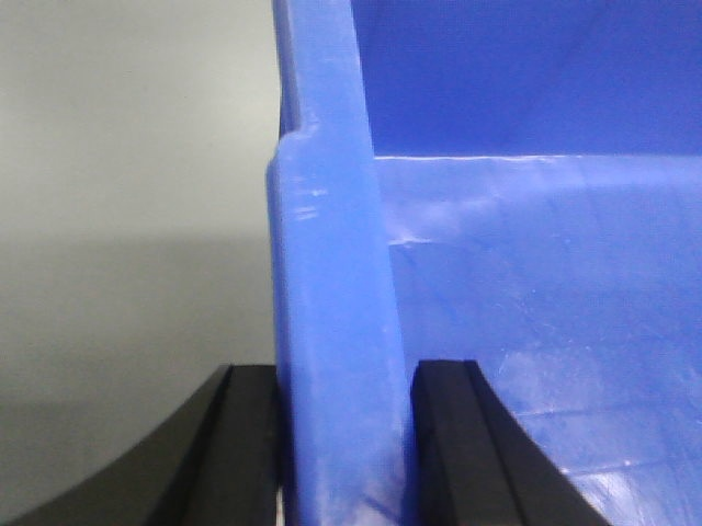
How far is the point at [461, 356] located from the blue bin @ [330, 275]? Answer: Around 221 mm, point to point.
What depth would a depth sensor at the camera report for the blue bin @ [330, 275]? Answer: Depth: 93 mm.
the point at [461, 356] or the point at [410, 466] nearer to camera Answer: The closer one is the point at [410, 466].
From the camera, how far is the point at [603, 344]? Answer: 292 mm.
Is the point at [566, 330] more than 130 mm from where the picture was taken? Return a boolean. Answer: True
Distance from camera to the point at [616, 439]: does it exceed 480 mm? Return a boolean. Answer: False
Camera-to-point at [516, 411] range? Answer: It's 303 mm away.
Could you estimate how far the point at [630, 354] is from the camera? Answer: Roughly 299 mm from the viewpoint.
